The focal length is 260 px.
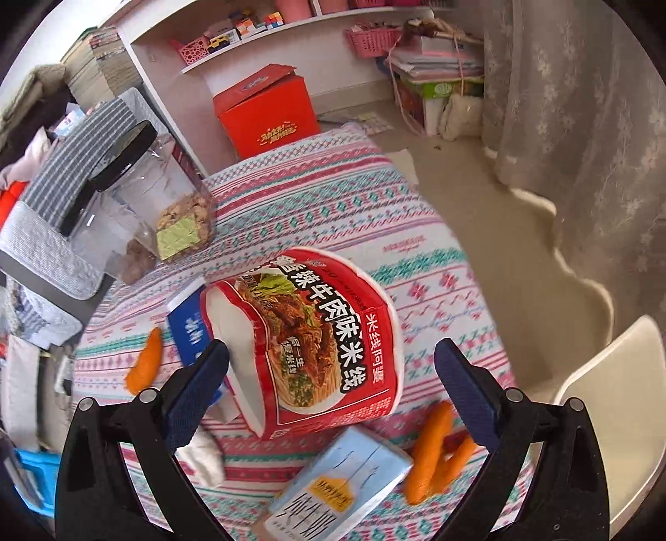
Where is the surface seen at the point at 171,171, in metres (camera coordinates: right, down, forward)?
(-0.172, -0.106, 0.217)

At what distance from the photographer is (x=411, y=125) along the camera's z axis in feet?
2.499

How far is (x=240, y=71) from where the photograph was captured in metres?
0.716

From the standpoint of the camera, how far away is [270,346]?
0.101 m

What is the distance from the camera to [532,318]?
387mm

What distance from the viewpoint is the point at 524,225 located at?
1.598ft

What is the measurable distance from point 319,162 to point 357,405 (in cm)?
29.7

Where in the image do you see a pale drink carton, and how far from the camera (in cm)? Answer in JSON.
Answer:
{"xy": [341, 482], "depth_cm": 11.8}

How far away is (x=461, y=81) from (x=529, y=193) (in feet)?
1.187

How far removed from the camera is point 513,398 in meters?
0.060

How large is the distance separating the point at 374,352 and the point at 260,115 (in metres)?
0.699

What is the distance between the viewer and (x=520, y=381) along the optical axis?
0.342 m

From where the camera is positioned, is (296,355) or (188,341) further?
(188,341)

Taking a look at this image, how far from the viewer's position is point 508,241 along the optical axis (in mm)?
480

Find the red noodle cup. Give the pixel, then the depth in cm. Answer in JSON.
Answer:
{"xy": [316, 345], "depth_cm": 10.7}

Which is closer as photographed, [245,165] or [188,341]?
[188,341]

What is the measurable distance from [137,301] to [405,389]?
0.344m

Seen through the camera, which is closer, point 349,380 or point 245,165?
point 349,380

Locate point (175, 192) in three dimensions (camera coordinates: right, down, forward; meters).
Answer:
(-0.170, -0.085, 0.229)

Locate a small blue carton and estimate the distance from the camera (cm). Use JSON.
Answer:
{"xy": [187, 328], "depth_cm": 19.2}
